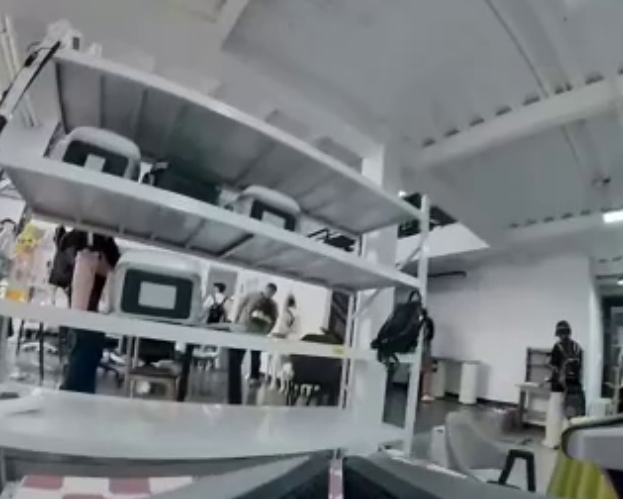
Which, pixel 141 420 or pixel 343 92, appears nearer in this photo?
pixel 141 420

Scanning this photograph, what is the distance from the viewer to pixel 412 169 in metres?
2.838

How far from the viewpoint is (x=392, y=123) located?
8.541ft

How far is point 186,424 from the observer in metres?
1.059

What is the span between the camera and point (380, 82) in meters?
2.191

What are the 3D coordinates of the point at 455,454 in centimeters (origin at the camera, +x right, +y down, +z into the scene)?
(55.6, 77.4, 89.4)

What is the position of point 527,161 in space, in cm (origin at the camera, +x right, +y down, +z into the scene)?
(207.5, -95.8, 255.2)

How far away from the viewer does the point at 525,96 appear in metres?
1.914

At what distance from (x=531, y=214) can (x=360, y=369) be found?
324.5 centimetres

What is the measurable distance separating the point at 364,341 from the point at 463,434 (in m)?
1.032

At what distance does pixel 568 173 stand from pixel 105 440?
3973mm

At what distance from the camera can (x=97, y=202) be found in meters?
1.050

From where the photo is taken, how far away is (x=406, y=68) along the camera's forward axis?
2.017 meters

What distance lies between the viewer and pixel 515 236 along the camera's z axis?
3761mm

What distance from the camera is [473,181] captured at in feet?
10.196

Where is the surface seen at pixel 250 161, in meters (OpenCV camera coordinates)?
(-0.311, -0.452, 1.540)

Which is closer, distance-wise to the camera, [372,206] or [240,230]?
[240,230]

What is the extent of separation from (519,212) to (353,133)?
2.611 m

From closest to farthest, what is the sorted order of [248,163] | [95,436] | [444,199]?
[95,436]
[248,163]
[444,199]

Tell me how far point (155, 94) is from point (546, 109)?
2.498 m

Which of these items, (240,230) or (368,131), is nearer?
(240,230)

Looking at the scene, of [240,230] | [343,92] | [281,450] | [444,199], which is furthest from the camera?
[444,199]

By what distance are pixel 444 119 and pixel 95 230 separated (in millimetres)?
2607
